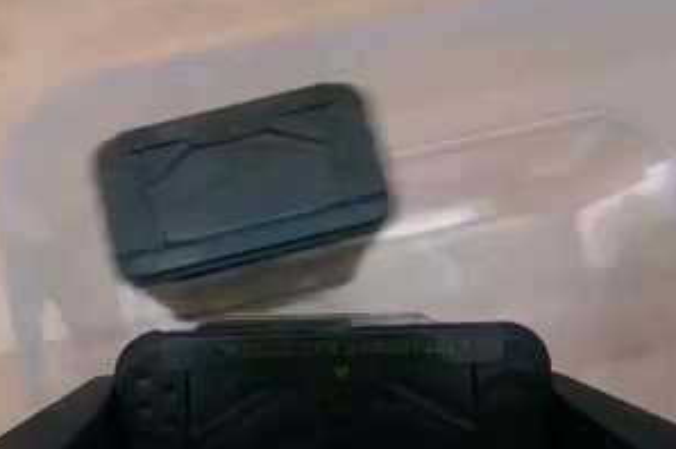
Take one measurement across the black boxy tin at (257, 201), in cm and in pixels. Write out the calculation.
True size ≈ 5.5 cm
Opposite edges: (109, 237), (382, 171)
Size in pixels = √((382 − 109)² + (237 − 171)²) = 281 px
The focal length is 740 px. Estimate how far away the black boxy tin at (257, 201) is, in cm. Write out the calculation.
Distance from the camera = focal length × true size / size in pixels = 740 × 5.5 / 281 = 14.5 cm
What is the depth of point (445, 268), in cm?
23.0
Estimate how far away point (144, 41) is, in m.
0.239
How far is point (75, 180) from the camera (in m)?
0.235
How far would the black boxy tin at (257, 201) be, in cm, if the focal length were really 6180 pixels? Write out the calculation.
Distance from the camera = focal length × true size / size in pixels = 6180 × 5.5 / 281 = 121.0 cm
